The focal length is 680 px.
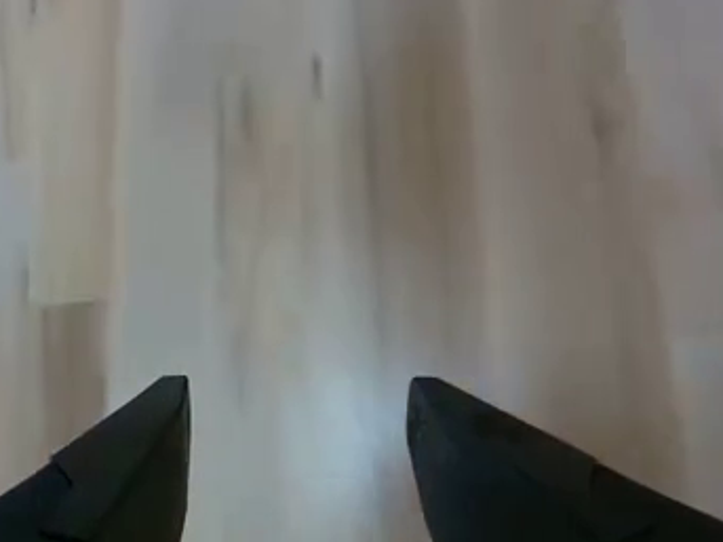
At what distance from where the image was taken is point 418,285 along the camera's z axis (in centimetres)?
21.5

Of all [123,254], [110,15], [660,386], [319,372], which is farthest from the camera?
[110,15]

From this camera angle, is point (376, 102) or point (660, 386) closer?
point (660, 386)

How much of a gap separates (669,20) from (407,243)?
3.86 inches

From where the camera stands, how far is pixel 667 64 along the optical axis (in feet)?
0.702

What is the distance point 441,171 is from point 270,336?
75mm

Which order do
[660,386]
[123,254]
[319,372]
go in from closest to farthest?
[660,386] < [319,372] < [123,254]

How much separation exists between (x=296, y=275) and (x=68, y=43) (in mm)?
146

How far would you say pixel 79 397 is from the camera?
233 millimetres

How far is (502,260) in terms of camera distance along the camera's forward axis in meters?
0.212

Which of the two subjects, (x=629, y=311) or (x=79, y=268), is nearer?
(x=629, y=311)

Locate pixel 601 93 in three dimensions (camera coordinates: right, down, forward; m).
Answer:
(0.069, -0.052, 0.216)

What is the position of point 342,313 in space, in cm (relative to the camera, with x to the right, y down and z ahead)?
(-0.7, 1.3, 21.9)

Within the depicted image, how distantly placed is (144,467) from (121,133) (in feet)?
0.690

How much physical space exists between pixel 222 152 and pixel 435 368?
0.347 feet

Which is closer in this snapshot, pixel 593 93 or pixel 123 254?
pixel 593 93

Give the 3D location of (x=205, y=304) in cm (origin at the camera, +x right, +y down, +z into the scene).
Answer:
(-5.4, 1.2, 23.0)

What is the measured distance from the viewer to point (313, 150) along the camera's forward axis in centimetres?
23.4

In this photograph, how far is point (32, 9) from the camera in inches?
10.98

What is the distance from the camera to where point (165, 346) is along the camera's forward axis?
9.06 inches

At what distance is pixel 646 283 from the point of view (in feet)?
0.663

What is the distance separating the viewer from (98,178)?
9.92 inches

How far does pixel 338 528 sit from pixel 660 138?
0.146 meters
